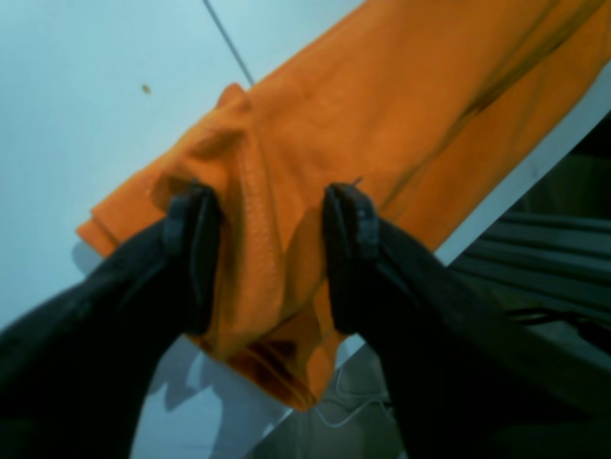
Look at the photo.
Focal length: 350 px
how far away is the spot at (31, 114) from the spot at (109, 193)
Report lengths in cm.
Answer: Approximately 3.5 cm.
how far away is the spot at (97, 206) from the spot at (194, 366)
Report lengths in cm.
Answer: Approximately 7.5 cm.
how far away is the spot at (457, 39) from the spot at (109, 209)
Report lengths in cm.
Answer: Approximately 16.0 cm.
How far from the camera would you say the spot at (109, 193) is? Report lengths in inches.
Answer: Roughly 4.4 in from the viewpoint.
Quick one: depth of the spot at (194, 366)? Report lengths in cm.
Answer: Roughly 13.9 cm.
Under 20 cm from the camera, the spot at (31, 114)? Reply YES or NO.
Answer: YES.
